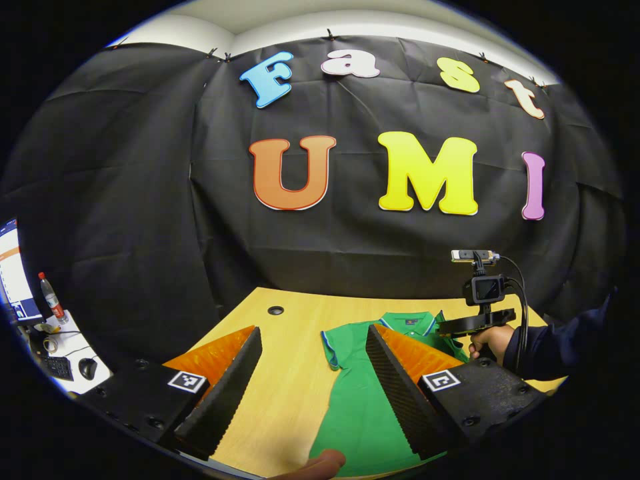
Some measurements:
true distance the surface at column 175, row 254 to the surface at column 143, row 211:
9.2 in.
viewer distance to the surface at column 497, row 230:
21.3 in.
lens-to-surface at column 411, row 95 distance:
21.7 in.
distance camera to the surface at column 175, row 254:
27.1 in.
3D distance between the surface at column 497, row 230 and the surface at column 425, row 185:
12.5 in.
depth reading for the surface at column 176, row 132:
24.2 in.
